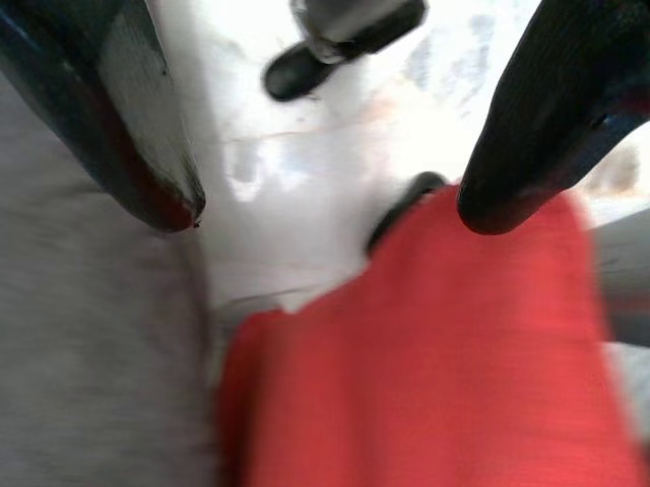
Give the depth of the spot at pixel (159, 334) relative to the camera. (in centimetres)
17.3 centimetres
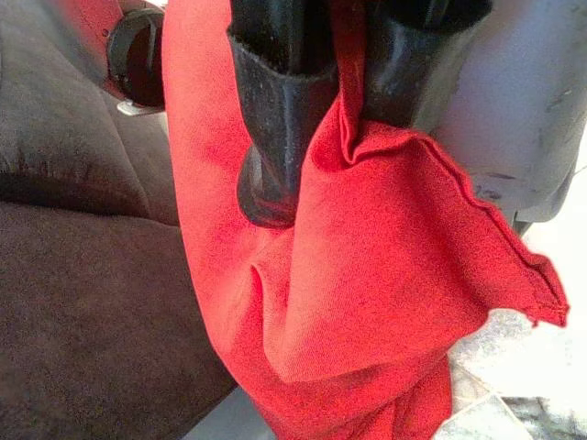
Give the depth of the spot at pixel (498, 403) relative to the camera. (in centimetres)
44.4 centimetres
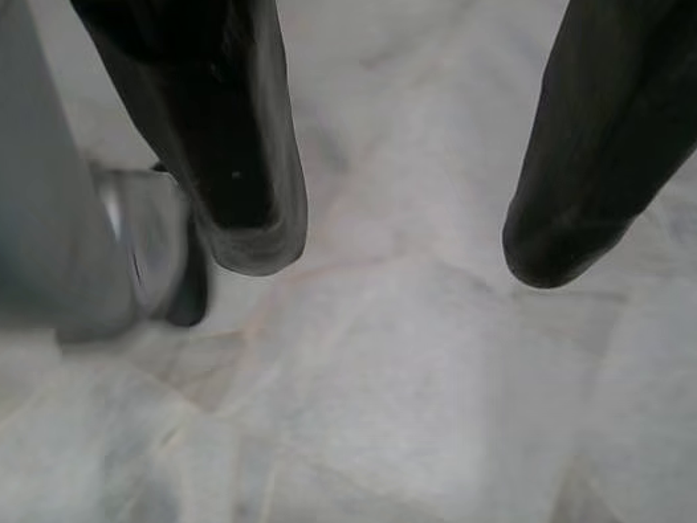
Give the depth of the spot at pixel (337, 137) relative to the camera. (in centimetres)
63.7 centimetres
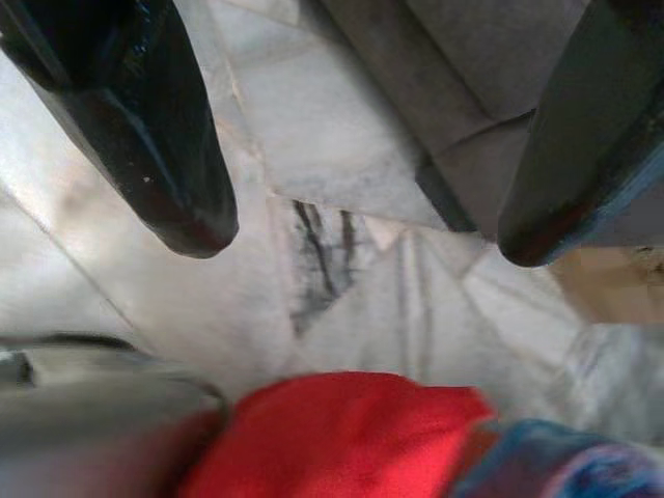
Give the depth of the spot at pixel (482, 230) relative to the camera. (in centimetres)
66.0 centimetres
